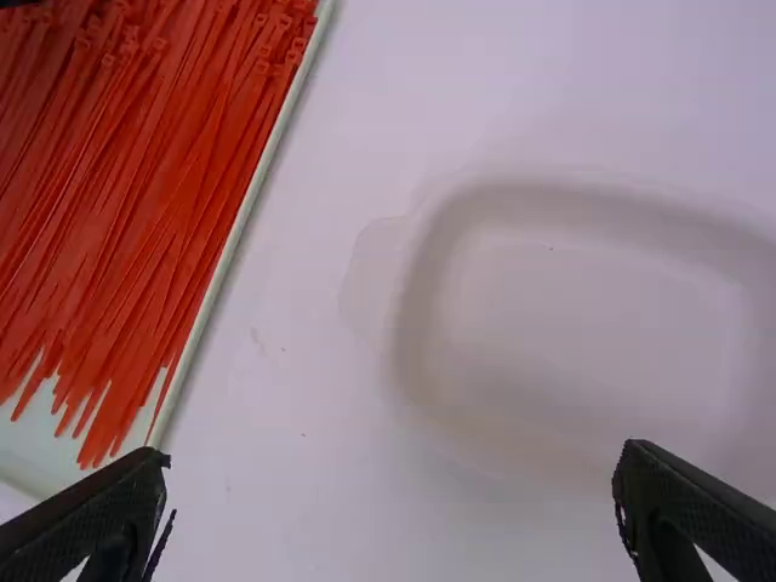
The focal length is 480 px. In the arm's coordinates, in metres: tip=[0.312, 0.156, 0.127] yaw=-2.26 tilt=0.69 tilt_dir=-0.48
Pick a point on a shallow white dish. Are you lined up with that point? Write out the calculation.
Shallow white dish: at (571, 314)
Going straight down, the gripper lands at: (444, 428)
Error right in the picture ≈ 0.068 m
Error up in the picture ≈ 0.057 m
Picture right, in the arm's axes = (cos(yaw), sin(yaw)) = (cos(-2.26), sin(-2.26)) = (-0.636, -0.772)
Picture up, in the arm's axes = (-sin(yaw), cos(yaw)) = (0.772, -0.636)
Move = error right * picture right + error up * picture up = 0.068 * (-0.636, -0.772) + 0.057 * (0.772, -0.636) = (0.001, -0.089) m
Goal = tip + move = (0.312, 0.156) + (0.001, -0.089) = (0.313, 0.067) m
Distance to move = sqrt(0.001^2 + (-0.089)^2) = 0.089 m
Lined up (within 0.02 m)? 0.089 >= 0.02, so no
